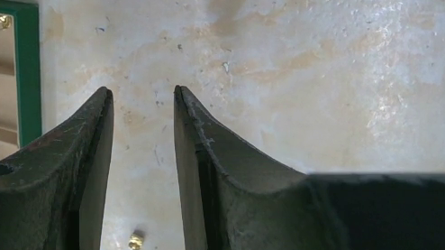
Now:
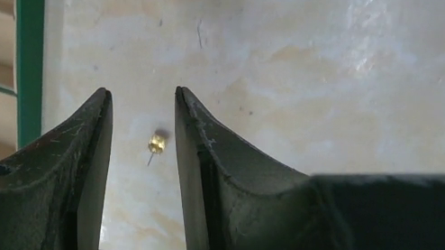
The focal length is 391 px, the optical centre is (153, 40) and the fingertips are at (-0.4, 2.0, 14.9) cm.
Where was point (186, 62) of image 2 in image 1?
[150, 177]
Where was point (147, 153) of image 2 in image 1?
out of view
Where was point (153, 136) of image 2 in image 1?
[132, 236]
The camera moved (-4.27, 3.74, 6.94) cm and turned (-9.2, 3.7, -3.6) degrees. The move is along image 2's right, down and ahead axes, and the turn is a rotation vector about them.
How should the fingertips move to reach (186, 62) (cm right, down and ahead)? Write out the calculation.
Match in image 1: (150, 177)
Lens distortion: small
With the camera's turn undone = (150, 177) rotated by (9.2, -3.7, 3.6) degrees = (119, 109)
Parallax in x = 119 - 186 = -67 px
Pixels from centre = 119 - 153 = -34 px
Depth = (focal length × move right - pixels from centre × move ahead) / parallax = (391 × (-4.27) - (-34) × 6.94) / (-67) = (-1669.57 - (-235.96)) / (-67) = -1433.61 / (-67) = 21.4 cm
Right of the camera = (x - centre x) × depth / focal length = (186 - 153) × 21.4 / 391 = 1.8 cm
Down from the camera = (y - centre y) × depth / focal length = (62 - 40) × 21.4 / 391 = 1.2 cm
From the fingertips = (right, down, depth) - fingertips = (1.8, 1.2, 21.4) - (-0.4, 2.0, 14.9) = (2.2, -0.8, 6.5) cm
Would the fingertips close on that exact spot? no
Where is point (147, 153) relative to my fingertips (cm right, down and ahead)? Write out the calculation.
Match in image 1: out of view, so can't triangulate
Estimated depth ≈ 24.4 cm
Right of the camera = (x - centre x) × depth / focal length = (147 - 153) × 24.4 / 391 = -0.4 cm
Down from the camera = (y - centre y) × depth / focal length = (153 - 40) × 24.4 / 391 = 7.1 cm
From the fingertips = (right, down, depth) - fingertips = (-0.4, 7.1, 24.4) - (-0.4, 2.0, 14.9) = (0.0, 5.1, 9.5) cm
Would the fingertips close on that exact spot? no
